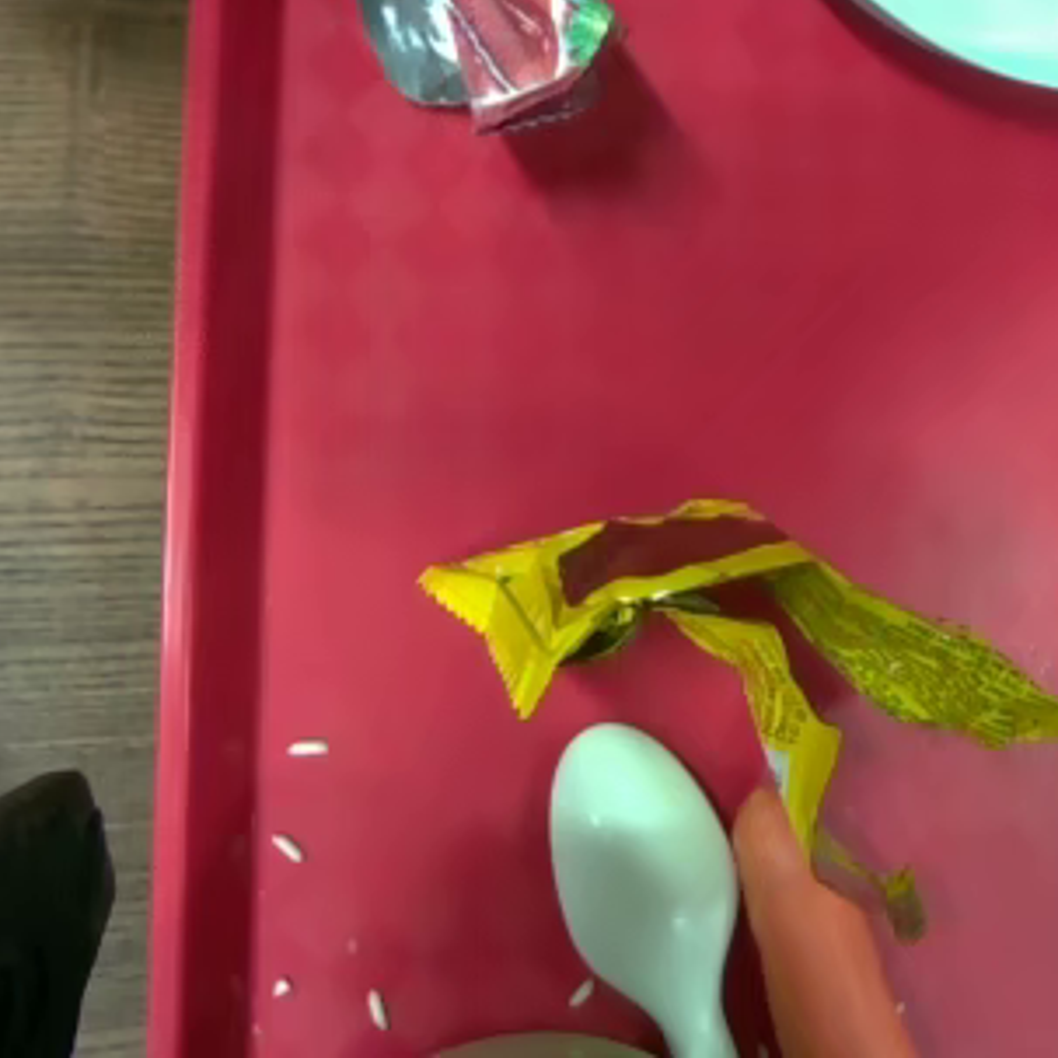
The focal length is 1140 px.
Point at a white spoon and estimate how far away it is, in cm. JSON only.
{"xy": [644, 853], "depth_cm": 21.1}
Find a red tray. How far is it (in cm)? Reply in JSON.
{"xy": [1049, 336], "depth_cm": 26.2}
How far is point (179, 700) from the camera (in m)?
0.186
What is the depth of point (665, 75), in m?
0.242
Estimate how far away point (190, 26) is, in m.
0.201
